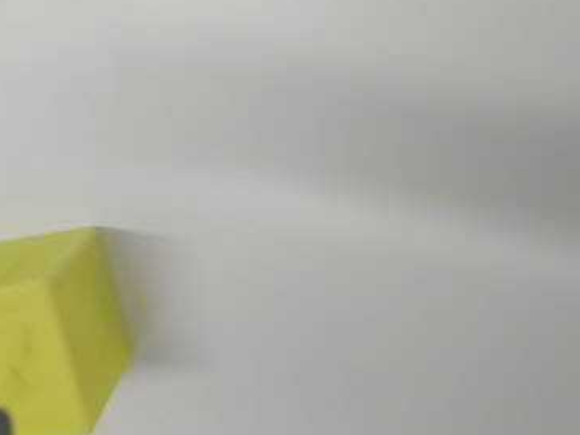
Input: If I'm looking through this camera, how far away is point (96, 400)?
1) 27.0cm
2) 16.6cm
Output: 1) 27.0cm
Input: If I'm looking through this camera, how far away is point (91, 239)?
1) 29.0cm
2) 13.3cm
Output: 1) 29.0cm
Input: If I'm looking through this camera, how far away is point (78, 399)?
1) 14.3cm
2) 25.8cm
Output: 2) 25.8cm
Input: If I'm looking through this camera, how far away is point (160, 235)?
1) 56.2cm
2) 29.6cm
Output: 2) 29.6cm
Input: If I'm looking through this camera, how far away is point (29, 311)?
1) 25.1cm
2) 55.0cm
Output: 1) 25.1cm
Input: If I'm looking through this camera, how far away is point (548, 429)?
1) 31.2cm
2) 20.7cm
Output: 1) 31.2cm
